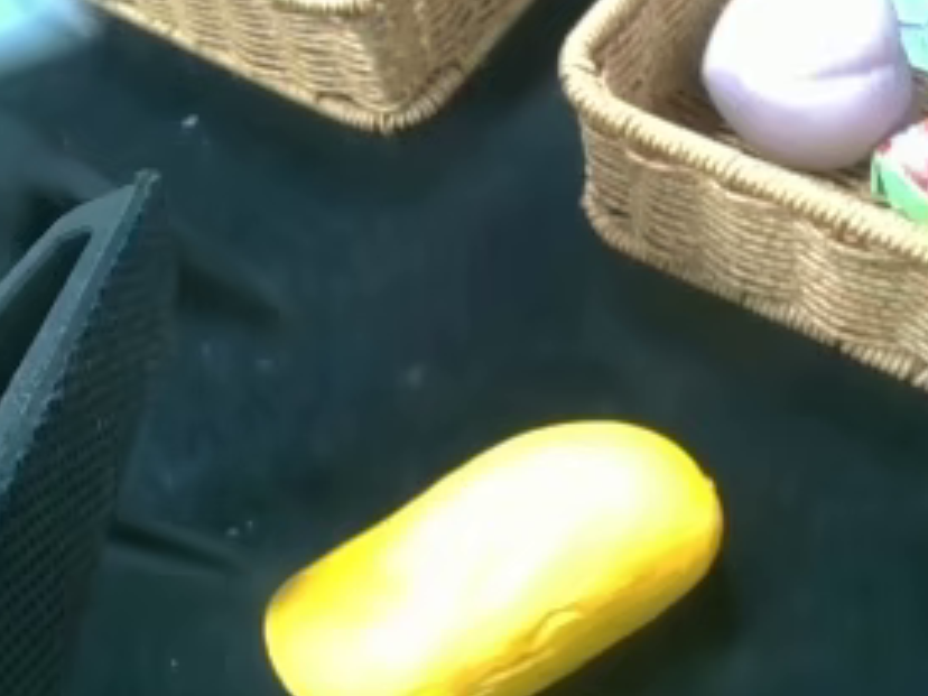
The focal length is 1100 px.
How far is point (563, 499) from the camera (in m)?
0.27
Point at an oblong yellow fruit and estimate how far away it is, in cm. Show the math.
Position in the image: (536, 556)
Edges: (436, 486), (557, 676)
Size in the image = √((557 − 436)² + (676 − 486)²) = 225 px
Actual size ≈ 5.6 cm
Distance from the camera = focal length × actual size ÷ size in the image = 1100 × 5.6 ÷ 225 = 27.4 cm
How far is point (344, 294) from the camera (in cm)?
37.2
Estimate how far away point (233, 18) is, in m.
0.41
